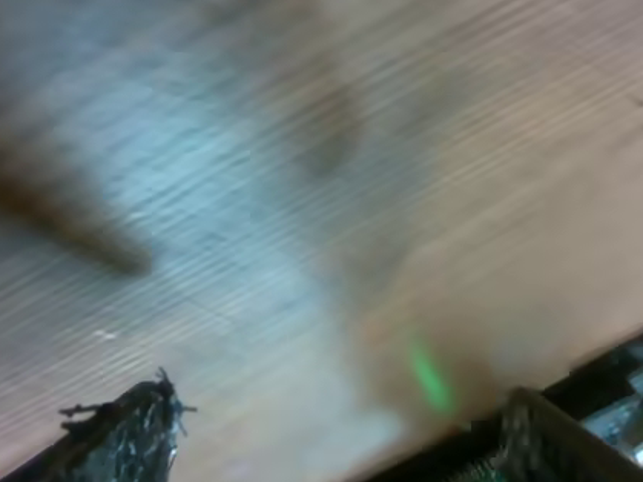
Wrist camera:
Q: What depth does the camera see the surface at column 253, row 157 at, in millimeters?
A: 96 millimeters
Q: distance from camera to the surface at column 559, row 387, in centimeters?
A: 29.8 centimeters
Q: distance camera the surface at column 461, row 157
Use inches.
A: 4.6 inches
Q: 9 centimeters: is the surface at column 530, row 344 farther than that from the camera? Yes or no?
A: yes
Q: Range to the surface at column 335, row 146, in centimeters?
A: 10.1 centimeters
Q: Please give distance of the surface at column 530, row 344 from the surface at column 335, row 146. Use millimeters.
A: 176 millimeters
